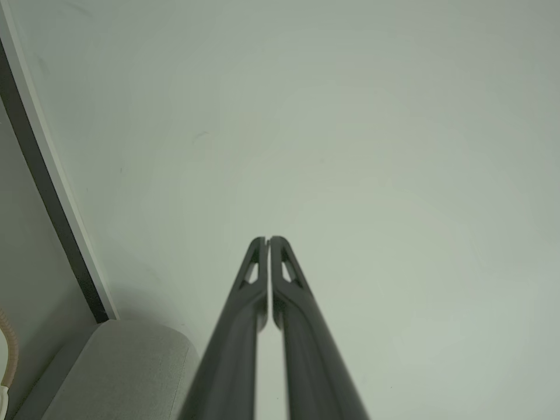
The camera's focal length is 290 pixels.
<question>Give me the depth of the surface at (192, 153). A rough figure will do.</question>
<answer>Approximately 57 cm.</answer>
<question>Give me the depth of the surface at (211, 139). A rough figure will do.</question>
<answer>Approximately 55 cm.</answer>
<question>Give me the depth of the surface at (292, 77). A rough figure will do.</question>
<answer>Approximately 51 cm.</answer>
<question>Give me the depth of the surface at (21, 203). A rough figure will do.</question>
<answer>Approximately 54 cm.</answer>
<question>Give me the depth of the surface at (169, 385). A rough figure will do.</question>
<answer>Approximately 55 cm.</answer>
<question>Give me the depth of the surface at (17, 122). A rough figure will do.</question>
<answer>Approximately 51 cm.</answer>
